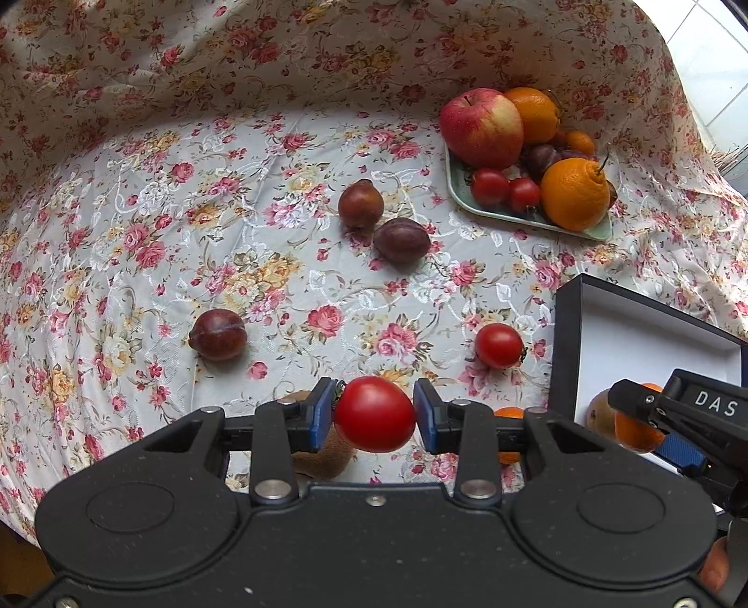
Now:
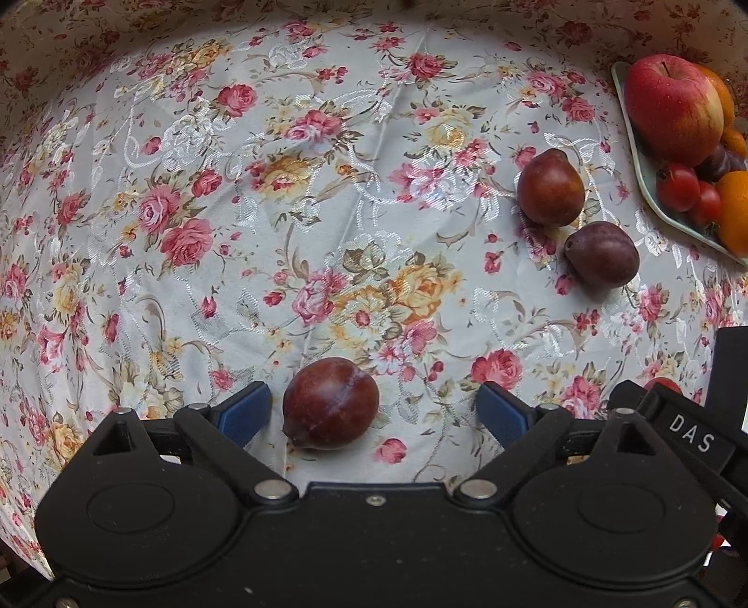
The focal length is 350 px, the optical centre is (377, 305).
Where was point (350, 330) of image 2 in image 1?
[236, 297]
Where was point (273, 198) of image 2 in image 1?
[199, 228]
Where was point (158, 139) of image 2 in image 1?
[136, 196]
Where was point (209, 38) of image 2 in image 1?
[168, 129]
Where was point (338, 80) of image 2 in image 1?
[240, 157]
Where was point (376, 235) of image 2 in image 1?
[253, 245]
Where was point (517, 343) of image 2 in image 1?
[339, 301]
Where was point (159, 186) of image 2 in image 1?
[136, 224]
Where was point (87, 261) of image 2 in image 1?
[89, 268]
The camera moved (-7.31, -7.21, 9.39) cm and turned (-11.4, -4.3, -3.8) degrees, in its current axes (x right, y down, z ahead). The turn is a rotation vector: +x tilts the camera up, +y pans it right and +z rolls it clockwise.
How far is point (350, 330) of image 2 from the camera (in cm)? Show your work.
Same point in image 1: (236, 297)
Lens distortion: too large to triangulate
Depth by eye ≈ 15.2 cm
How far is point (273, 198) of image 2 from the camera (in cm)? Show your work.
Same point in image 1: (199, 228)
Lens distortion: too large to triangulate
Depth by eye ≈ 15.7 cm
